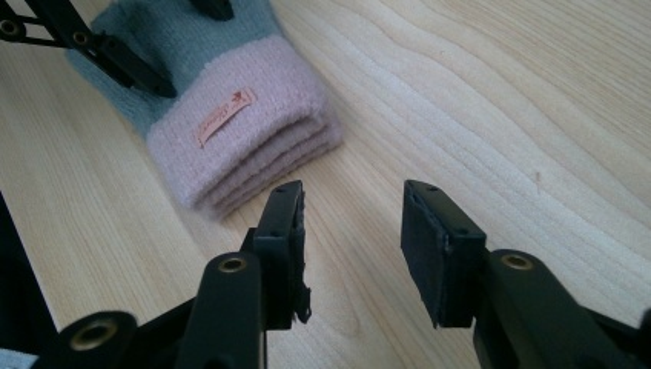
Tell me the distance from the viewpoint to the spot at (601, 40). In millimetres, please. Roughly is fine.
Answer:
156 millimeters
Depth to the spot at (489, 102), please. In millimetres, please. Roughly is fine.
Answer:
158 millimeters
What distance is the spot at (376, 192) from the camera at? In millimetres, please. Roughly is fine.
Answer:
156 millimeters
What depth would a depth sensor at the camera report for the spot at (237, 182)? In millimetres, please. Roughly is fine.
Answer:
146 millimeters
